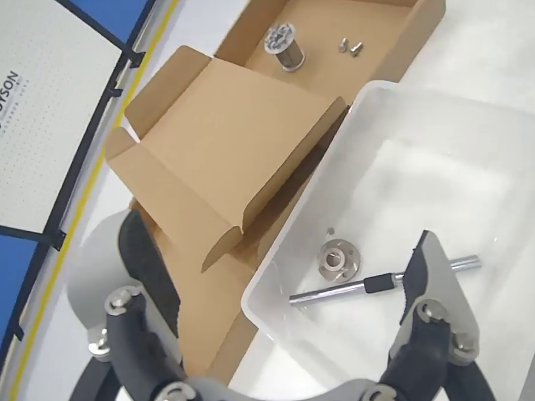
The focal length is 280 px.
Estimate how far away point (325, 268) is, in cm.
36.5
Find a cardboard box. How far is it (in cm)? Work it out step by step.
Position in the image: (222, 132)
Endpoints: (150, 215), (261, 75)
Span in pixels = √((261 − 150)² + (215 − 75)²) = 179 px
Physical span ≈ 25.5 cm
Depth = focal length × physical span / span in pixels = 280 × 25.5 / 179 = 39.9 cm
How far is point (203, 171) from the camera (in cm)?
39.2
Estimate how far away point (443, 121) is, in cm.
30.4
